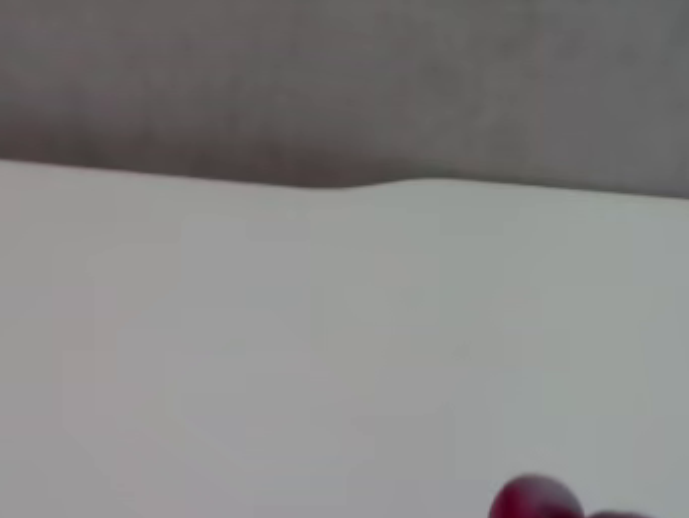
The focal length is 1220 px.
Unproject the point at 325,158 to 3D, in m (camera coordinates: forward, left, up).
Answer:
(0.550, 0.009, 0.046)

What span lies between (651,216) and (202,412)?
21.0cm

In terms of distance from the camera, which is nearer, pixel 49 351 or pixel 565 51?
pixel 49 351

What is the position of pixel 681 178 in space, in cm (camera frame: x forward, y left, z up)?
(49.8, -13.9, 3.3)

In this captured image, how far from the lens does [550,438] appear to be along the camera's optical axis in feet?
1.194

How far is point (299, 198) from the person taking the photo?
0.514 metres

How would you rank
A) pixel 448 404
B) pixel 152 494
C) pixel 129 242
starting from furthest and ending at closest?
1. pixel 129 242
2. pixel 448 404
3. pixel 152 494

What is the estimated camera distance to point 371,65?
0.522 meters

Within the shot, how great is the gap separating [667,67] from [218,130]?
0.669 ft

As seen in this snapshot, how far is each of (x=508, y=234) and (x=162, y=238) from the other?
0.451 feet

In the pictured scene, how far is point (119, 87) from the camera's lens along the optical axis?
568mm

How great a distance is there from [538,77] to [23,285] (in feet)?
0.720

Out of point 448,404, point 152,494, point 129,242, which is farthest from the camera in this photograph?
point 129,242

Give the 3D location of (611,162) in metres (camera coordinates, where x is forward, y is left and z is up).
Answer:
(0.505, -0.111, 0.040)

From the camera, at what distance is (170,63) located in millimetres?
553

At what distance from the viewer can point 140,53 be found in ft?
1.824

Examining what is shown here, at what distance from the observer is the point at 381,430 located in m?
0.369

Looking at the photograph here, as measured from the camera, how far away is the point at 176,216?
1.659 ft

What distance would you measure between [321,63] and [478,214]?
98mm

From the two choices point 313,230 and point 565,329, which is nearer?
point 565,329

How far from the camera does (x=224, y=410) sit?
1.244ft

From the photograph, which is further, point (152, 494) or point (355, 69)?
point (355, 69)

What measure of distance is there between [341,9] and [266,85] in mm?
52
